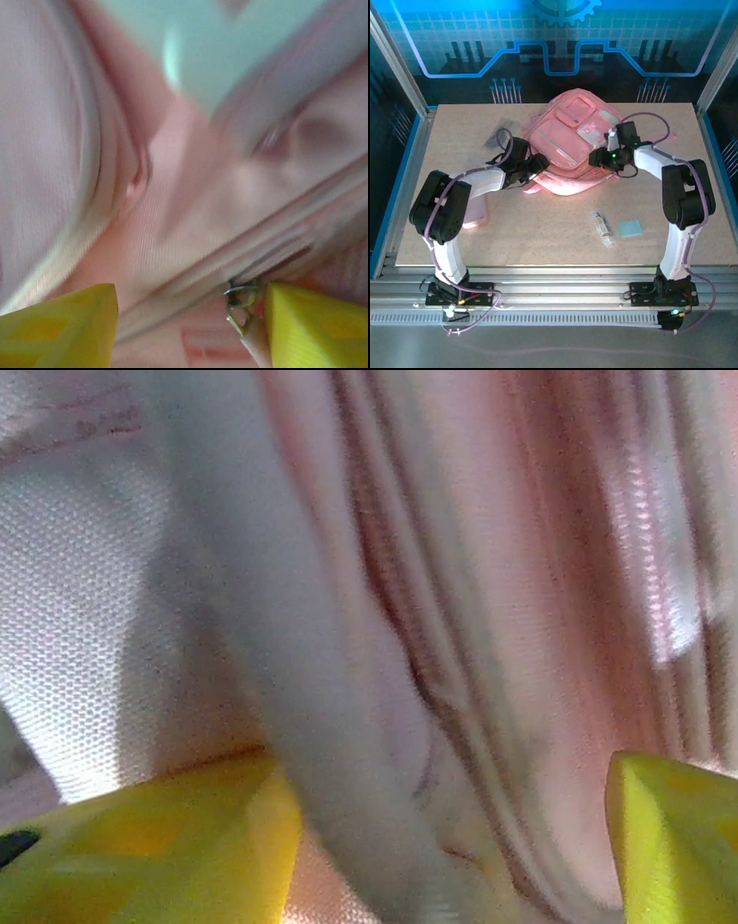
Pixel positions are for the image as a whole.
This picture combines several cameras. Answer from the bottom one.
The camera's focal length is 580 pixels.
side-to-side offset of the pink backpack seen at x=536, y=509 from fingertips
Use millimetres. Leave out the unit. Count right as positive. 12
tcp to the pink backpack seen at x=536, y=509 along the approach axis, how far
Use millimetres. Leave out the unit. 17
